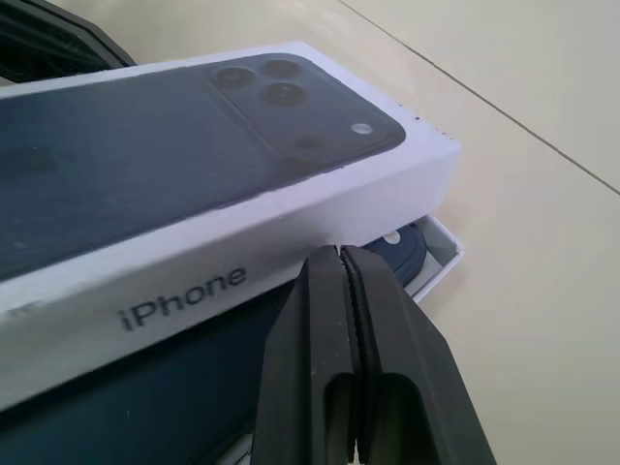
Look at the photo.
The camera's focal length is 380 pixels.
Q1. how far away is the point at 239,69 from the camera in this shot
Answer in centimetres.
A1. 13.9 cm.

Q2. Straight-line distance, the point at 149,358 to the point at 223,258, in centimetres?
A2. 3.0 cm.

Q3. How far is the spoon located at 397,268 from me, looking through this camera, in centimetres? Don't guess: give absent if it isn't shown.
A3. absent

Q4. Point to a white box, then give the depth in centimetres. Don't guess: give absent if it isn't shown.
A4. 439,263, 14.0 cm

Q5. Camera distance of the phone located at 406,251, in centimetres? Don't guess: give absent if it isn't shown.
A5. 12.7 cm.

